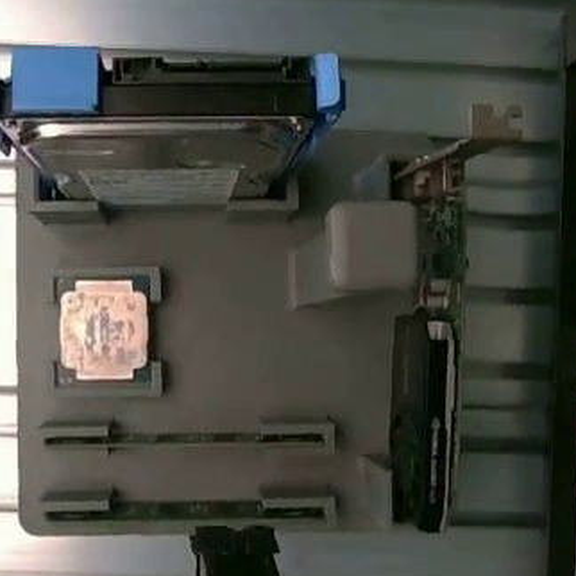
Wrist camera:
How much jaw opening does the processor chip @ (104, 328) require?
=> 1.7 in
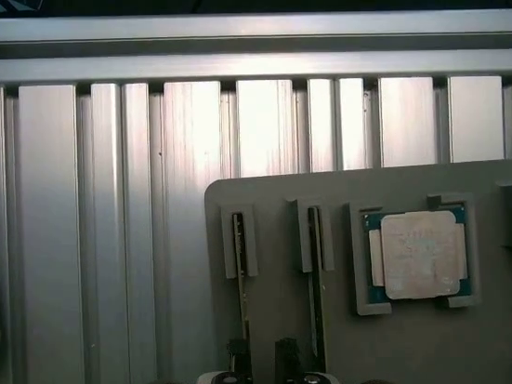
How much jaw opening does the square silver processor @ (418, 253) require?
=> 1.9 in
